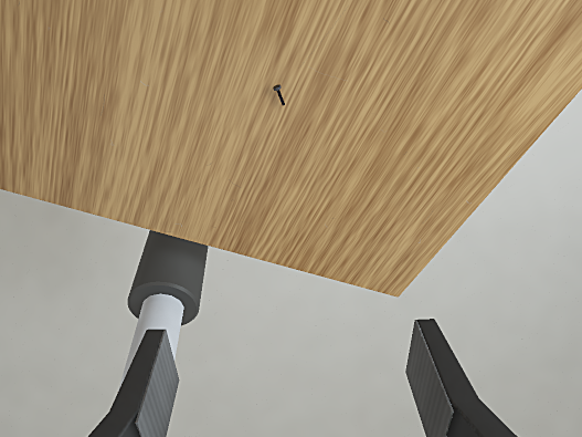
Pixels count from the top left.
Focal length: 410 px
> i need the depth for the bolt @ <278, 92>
Approx. 0.37 m.
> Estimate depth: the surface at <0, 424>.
Approx. 2.00 m.
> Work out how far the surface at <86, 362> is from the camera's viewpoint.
Approx. 1.71 m.
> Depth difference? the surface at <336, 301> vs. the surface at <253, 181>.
Approx. 1.12 m.
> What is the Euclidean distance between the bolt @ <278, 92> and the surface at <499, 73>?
Approx. 0.20 m.
